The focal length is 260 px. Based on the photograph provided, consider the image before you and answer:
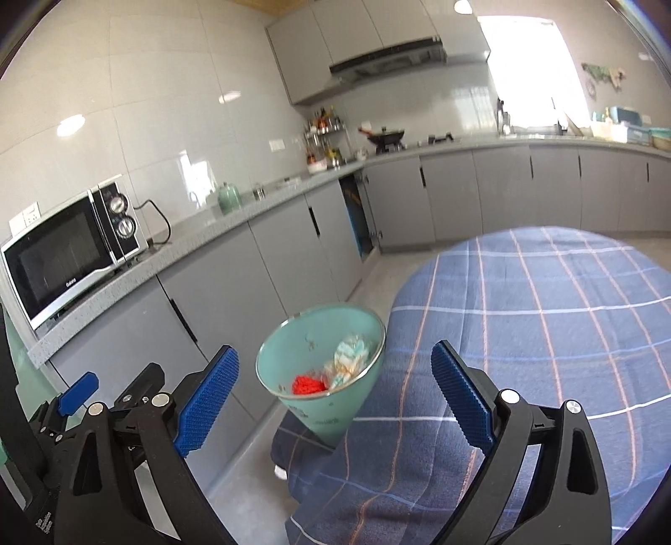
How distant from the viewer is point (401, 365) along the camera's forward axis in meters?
0.283

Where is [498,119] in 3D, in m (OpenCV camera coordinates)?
(1.383, -1.302, 1.541)

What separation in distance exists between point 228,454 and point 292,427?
472 millimetres

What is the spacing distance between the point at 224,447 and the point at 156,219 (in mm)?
1054

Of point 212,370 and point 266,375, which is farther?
point 266,375

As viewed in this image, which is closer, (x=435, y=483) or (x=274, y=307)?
(x=435, y=483)

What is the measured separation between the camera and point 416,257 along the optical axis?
1.886 m

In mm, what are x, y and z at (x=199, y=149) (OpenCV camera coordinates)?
(-768, -723, 1222)

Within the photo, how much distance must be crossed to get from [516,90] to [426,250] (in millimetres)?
1694

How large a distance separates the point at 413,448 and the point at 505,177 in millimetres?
1790

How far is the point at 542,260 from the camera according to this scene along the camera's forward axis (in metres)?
0.369

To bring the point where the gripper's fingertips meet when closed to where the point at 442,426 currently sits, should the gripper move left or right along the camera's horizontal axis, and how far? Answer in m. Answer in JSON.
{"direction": "right", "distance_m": 0.105}

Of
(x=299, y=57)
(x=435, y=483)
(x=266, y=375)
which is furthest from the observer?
(x=299, y=57)

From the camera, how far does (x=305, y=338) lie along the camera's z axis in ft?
1.640

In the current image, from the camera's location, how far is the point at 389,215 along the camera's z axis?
6.191 ft

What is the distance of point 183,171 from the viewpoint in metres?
1.149

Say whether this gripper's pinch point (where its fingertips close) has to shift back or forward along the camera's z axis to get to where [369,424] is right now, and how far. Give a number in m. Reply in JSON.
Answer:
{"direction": "forward", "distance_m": 0.134}

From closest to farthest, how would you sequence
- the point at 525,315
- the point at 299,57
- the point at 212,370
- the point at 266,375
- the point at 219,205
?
the point at 212,370 < the point at 525,315 < the point at 266,375 < the point at 219,205 < the point at 299,57

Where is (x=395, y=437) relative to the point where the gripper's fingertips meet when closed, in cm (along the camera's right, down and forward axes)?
(6.4, 13.4, 9.9)

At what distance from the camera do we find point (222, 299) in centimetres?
76.2

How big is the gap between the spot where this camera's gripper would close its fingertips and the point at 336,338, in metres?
0.392

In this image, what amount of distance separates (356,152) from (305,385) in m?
1.904

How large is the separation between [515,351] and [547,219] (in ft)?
5.840

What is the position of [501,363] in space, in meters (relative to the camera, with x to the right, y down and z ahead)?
(0.192, 0.100, 0.236)

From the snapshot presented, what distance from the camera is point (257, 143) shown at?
1.620m

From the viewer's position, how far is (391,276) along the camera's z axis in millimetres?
1743
